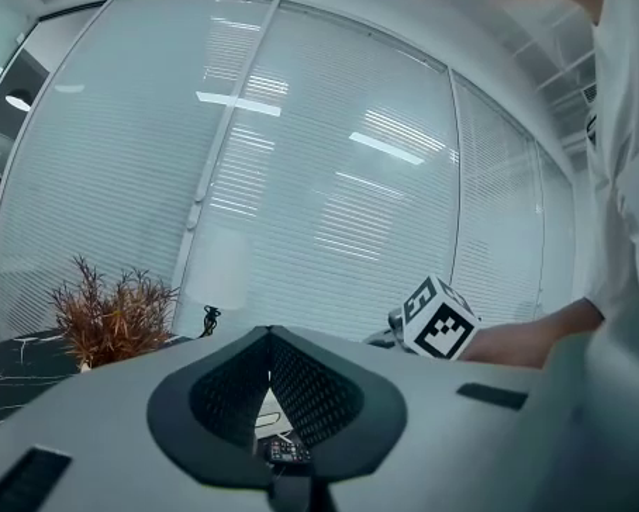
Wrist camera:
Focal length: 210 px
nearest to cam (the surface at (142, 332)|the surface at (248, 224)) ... surface at (142, 332)
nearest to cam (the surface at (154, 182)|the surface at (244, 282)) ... surface at (244, 282)
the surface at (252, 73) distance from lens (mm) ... 640
